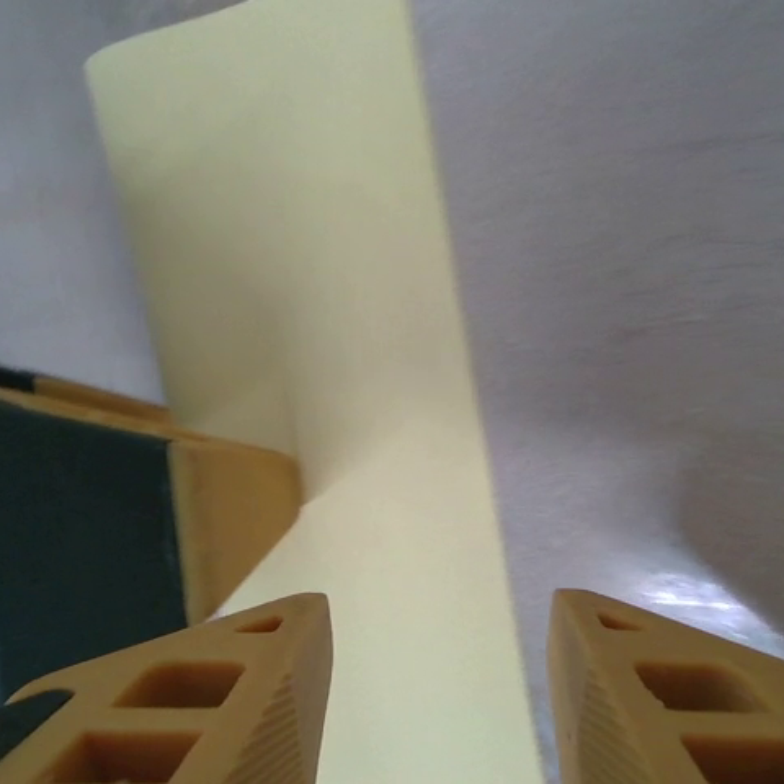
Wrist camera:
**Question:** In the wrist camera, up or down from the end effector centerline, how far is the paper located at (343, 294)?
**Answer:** up by 1.1 in

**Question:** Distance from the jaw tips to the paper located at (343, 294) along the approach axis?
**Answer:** around 2.6 in

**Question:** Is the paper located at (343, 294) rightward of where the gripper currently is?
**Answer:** no

